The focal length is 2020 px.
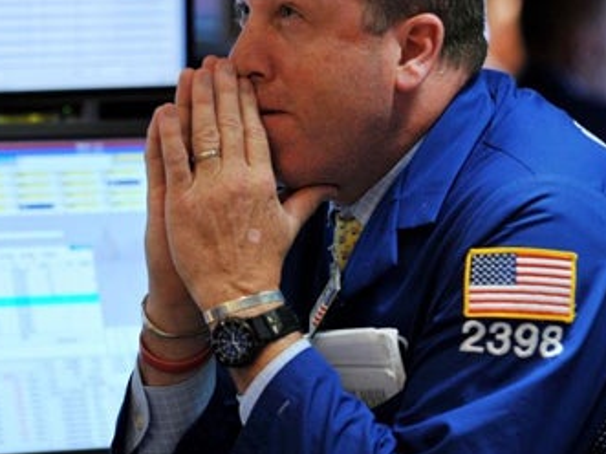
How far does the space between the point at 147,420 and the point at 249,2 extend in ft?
1.68

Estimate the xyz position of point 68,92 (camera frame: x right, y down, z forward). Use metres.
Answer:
(-0.34, -0.20, 2.95)

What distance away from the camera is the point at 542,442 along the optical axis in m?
2.09

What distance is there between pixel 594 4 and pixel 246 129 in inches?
149

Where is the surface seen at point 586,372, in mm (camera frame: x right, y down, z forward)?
(297, 152, 2118)

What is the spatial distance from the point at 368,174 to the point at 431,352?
29cm

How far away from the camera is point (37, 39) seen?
293 cm

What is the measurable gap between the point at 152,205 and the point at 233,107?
16cm

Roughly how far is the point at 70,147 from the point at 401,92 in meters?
0.67

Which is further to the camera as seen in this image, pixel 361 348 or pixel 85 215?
pixel 85 215

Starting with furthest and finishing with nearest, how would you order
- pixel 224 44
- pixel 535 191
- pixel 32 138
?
pixel 224 44 → pixel 32 138 → pixel 535 191

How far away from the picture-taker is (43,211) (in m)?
2.82

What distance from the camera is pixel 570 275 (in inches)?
83.9

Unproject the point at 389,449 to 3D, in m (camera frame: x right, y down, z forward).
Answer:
(0.09, 0.23, 2.10)

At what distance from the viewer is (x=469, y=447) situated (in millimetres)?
2056

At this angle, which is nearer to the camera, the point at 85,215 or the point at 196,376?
the point at 196,376

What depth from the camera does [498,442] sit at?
6.75ft

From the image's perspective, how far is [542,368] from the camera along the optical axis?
209cm

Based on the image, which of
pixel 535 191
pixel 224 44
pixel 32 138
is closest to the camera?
pixel 535 191

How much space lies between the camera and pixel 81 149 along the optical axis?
9.35ft

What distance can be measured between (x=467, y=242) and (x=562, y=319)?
0.16m

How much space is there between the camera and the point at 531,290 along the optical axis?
6.96 ft

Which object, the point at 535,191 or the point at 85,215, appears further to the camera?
the point at 85,215
